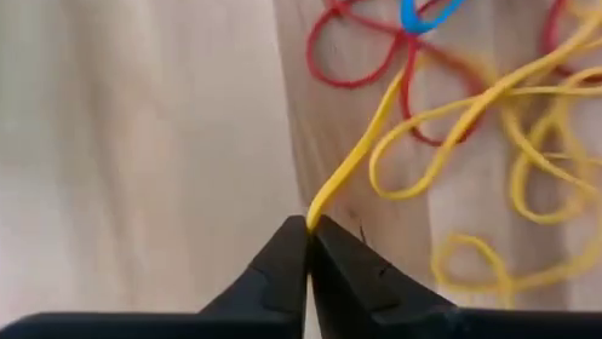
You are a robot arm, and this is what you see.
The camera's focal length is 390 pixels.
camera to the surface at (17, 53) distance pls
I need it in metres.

Around 0.139 m.

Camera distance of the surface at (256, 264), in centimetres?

Looks like 7.5 cm.

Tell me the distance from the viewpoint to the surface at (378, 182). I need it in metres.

It's about 0.140 m away.

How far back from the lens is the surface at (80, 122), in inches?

Its depth is about 5.5 in.

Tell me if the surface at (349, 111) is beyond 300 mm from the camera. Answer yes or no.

no

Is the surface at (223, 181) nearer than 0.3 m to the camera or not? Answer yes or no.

yes

